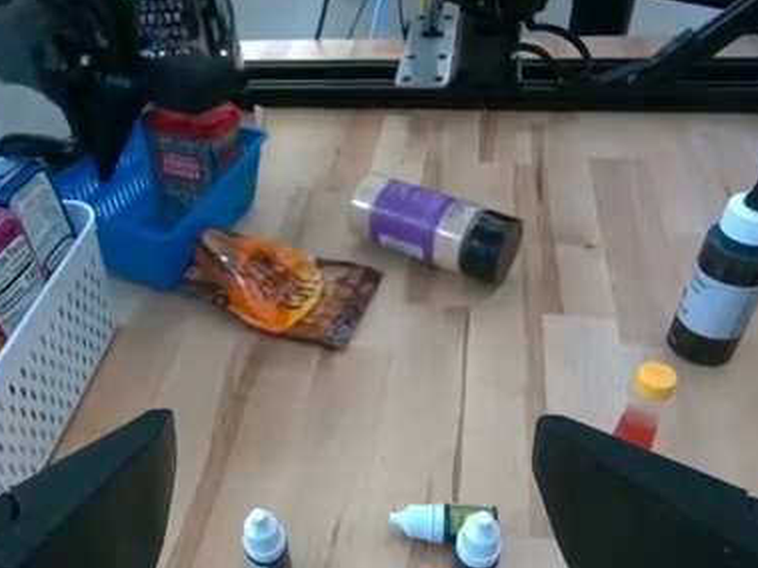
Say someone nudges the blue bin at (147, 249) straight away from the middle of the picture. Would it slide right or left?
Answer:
left
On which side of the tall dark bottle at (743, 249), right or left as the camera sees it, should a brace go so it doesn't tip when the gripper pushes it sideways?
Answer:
right
